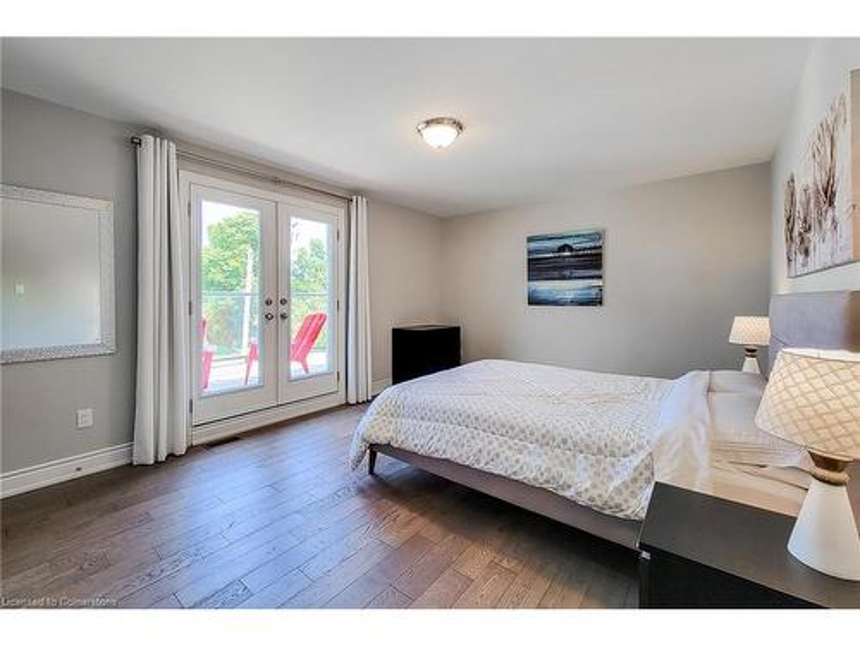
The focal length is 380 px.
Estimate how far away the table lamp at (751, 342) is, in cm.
261.7
